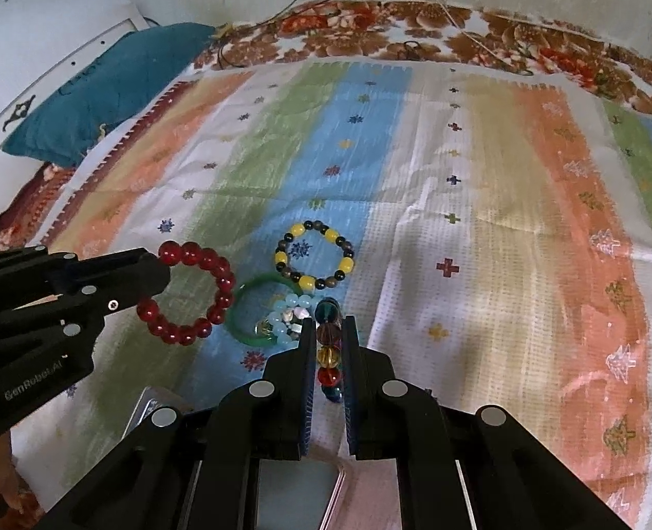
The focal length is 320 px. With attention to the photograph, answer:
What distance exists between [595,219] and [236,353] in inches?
15.96

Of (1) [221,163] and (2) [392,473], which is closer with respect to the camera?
(2) [392,473]

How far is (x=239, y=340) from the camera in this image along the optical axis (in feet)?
0.87

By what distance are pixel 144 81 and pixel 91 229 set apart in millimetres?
494

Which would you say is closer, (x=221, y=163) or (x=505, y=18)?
(x=221, y=163)

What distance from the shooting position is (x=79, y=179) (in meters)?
0.51

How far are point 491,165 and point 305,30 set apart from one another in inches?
26.47

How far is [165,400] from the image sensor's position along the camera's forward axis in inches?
7.16

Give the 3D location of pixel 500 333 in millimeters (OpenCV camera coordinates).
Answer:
(140, 56, 224)

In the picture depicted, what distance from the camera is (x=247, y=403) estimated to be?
0.07 m

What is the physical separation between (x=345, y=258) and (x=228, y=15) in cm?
100.3

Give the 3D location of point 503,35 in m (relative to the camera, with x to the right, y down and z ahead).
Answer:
(0.412, -0.531, 0.501)

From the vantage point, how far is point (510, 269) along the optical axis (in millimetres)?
249

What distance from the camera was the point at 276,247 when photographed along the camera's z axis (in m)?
0.32

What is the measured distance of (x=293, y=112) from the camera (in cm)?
45.9

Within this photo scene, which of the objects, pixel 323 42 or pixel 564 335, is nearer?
pixel 564 335

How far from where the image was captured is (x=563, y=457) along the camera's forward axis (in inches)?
6.13
